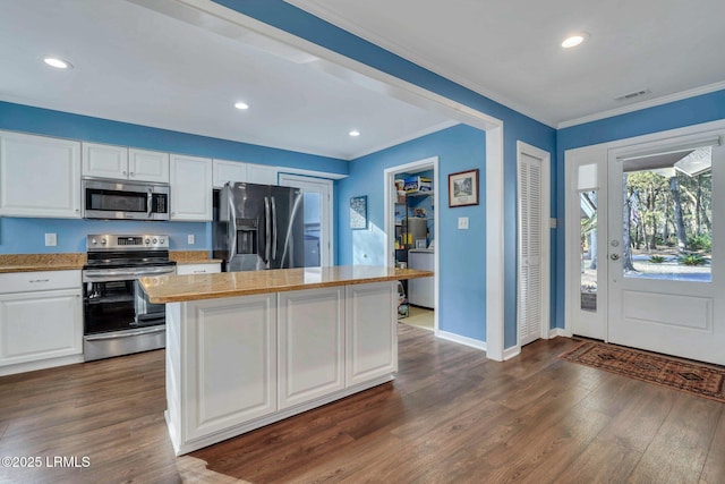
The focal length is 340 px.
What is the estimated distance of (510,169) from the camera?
3309 millimetres

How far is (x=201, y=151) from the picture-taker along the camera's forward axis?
13.3 ft

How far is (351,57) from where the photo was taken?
6.88 feet

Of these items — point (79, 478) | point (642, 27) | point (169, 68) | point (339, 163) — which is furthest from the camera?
point (339, 163)

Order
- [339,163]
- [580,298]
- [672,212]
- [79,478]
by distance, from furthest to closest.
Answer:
[339,163] → [580,298] → [672,212] → [79,478]

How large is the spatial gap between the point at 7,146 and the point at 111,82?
122 cm

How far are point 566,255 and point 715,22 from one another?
2.35 meters

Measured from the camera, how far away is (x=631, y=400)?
2361 millimetres

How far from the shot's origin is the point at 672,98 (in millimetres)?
3074

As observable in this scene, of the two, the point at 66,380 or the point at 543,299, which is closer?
the point at 66,380

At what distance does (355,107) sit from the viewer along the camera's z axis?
10.9 ft

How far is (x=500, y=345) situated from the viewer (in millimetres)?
3162

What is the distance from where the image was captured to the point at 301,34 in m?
1.88

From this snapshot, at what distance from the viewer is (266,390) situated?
2.04m

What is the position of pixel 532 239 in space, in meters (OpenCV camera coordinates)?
(1.87, -0.02, 3.68)

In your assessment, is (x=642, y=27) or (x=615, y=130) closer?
(x=642, y=27)

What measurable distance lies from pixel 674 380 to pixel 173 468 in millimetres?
3574

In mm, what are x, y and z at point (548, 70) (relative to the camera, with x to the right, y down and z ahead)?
(1461, -1341, 2635)

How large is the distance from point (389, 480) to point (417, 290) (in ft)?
13.1

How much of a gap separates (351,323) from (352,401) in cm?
54

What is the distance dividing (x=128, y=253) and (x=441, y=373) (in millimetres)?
3486

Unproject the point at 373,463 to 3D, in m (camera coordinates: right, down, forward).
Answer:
(0.06, 1.13, 1.73)
